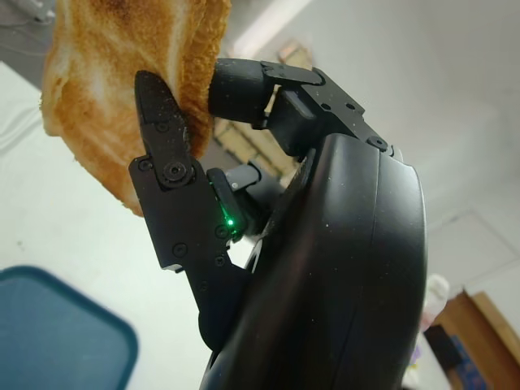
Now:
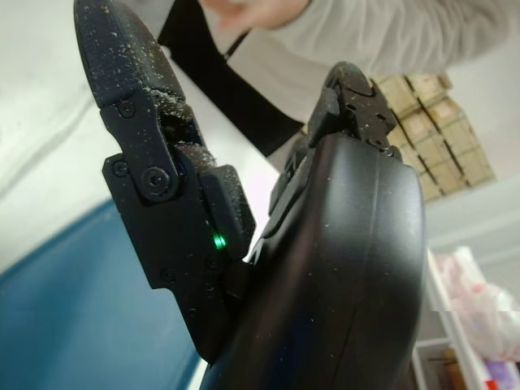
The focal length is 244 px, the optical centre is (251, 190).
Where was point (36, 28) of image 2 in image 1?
out of view
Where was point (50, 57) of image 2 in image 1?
out of view
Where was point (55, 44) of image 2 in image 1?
out of view
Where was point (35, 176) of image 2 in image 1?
out of view
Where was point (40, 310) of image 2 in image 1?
out of view
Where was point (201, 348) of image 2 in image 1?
on the gripper
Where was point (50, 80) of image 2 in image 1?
out of view
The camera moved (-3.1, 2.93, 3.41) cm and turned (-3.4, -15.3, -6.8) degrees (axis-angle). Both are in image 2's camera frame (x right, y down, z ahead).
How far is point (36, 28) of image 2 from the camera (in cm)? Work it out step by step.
Match in image 1: out of view, so can't triangulate
Estimated depth ≈ 29.8 cm
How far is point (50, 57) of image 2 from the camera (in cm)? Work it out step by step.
Match in image 1: out of view, so can't triangulate
Estimated depth ≈ 29.8 cm
